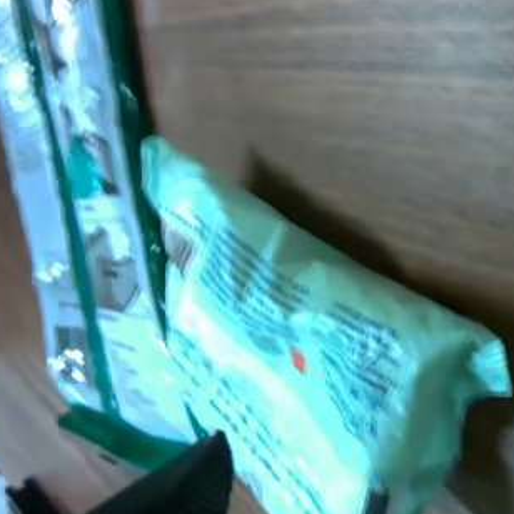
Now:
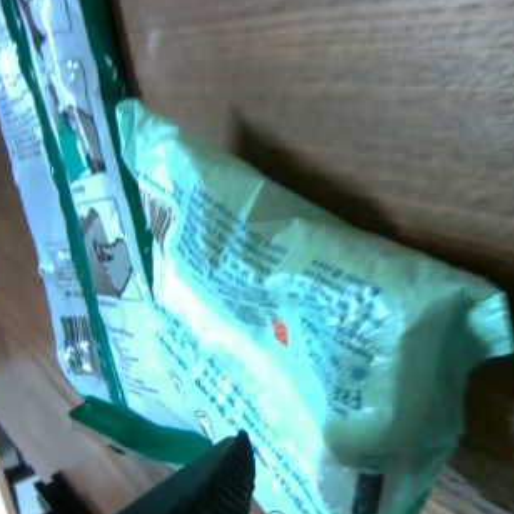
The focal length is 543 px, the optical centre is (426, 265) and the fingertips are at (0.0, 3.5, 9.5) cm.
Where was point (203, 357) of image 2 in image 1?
[217, 378]
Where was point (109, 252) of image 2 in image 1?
[115, 269]
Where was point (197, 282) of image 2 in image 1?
[218, 311]
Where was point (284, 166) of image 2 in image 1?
[298, 204]
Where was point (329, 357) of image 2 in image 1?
[347, 388]
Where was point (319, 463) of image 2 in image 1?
[331, 479]
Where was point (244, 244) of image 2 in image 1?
[270, 282]
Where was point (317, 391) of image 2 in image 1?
[333, 416]
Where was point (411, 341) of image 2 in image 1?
[421, 378]
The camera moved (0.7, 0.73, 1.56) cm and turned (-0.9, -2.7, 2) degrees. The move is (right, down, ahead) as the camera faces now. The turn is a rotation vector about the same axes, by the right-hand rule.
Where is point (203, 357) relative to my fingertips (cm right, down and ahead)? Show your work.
Same point in image 1: (217, 378)
Lens distortion: small
With the camera's turn undone = (217, 378) rotated by (0.9, 2.7, -2) degrees = (250, 374)
Parallax in x = 250 - 203 = 47 px
Pixels from centre = 250 - 426 = -176 px
Depth = (focal length × move right - pixels from centre × move ahead) / parallax = (543 × 0.7 - (-176) × 1.56) / 47 = (380.1 - (-274.56)) / 47 = 654.66 / 47 = 13.9 cm
Right of the camera = (x - centre x) × depth / focal length = (203 - 426) × 13.9 / 543 = -5.7 cm
Down from the camera = (y - centre y) × depth / focal length = (357 - 265) × 13.9 / 543 = 2.4 cm
Offset = (right, down, depth) - fingertips = (-5.7, 2.4, 13.9) - (0.0, 3.5, 9.5) = (-5.7, -1.1, 4.4) cm
Would the fingertips close on that exact spot? no
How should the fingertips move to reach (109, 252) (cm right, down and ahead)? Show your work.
Same point in image 1: (115, 269)
Lens distortion: small
With the camera's turn undone = (115, 269) rotated by (0.9, 2.7, -2) degrees = (148, 271)
Parallax in x = 148 - 109 = 39 px
Pixels from centre = 148 - 426 = -278 px
Depth = (focal length × move right - pixels from centre × move ahead) / parallax = (543 × 0.7 - (-278) × 1.56) / 39 = (380.1 - (-433.68)) / 39 = 813.78 / 39 = 20.9 cm
Right of the camera = (x - centre x) × depth / focal length = (109 - 426) × 20.9 / 543 = -12.2 cm
Down from the camera = (y - centre y) × depth / focal length = (252 - 265) × 20.9 / 543 = -0.5 cm
Offset = (right, down, depth) - fingertips = (-12.2, -0.5, 20.9) - (0.0, 3.5, 9.5) = (-12.2, -4.0, 11.4) cm
Would the fingertips close on that exact spot? no
